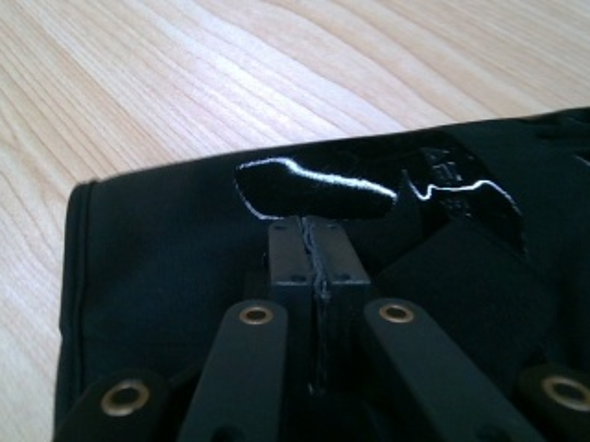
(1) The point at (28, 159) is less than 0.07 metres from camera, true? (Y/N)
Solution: N.
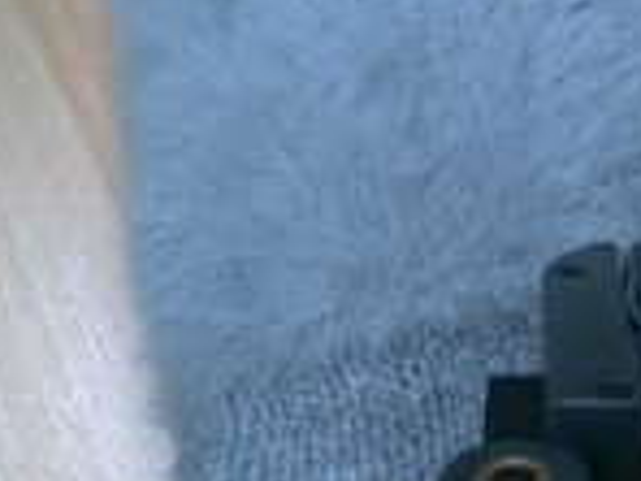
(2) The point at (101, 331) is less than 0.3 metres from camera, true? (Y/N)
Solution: Y.
